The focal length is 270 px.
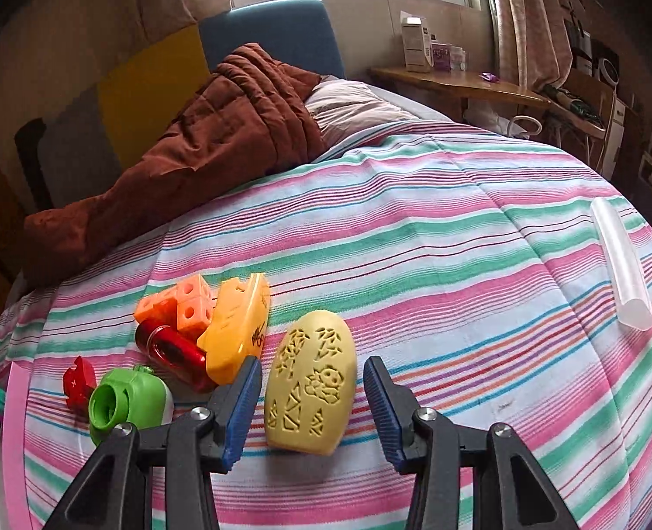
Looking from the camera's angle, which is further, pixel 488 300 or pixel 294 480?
pixel 488 300

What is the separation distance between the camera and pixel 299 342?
0.116 meters

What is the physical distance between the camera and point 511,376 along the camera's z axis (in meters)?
0.113

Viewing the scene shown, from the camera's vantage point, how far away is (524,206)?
0.204m

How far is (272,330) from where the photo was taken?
0.159 m

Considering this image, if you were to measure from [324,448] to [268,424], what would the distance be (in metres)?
0.027

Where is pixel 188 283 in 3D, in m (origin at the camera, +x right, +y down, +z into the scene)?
(-0.095, 0.011, 0.168)

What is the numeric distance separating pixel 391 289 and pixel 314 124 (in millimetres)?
268

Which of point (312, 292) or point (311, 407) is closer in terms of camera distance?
point (311, 407)

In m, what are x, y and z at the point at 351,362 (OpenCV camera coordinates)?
(0.012, 0.043, 0.112)

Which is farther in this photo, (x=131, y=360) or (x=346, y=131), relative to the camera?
(x=346, y=131)

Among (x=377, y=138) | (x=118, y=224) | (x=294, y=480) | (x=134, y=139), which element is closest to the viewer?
(x=294, y=480)

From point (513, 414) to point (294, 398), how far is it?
0.115m

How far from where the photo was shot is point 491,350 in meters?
0.125

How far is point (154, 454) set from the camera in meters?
0.053

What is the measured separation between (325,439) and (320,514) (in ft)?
0.139

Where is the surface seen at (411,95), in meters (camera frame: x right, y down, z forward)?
(0.270, -0.534, 0.685)

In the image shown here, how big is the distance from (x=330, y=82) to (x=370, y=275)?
0.510 meters

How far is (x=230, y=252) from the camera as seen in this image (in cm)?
21.2

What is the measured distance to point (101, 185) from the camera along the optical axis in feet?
2.073

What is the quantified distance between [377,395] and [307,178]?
23.3cm

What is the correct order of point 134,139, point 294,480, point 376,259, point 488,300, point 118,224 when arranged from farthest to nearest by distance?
point 134,139 → point 118,224 → point 376,259 → point 488,300 → point 294,480

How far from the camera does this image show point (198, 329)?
14.8 centimetres
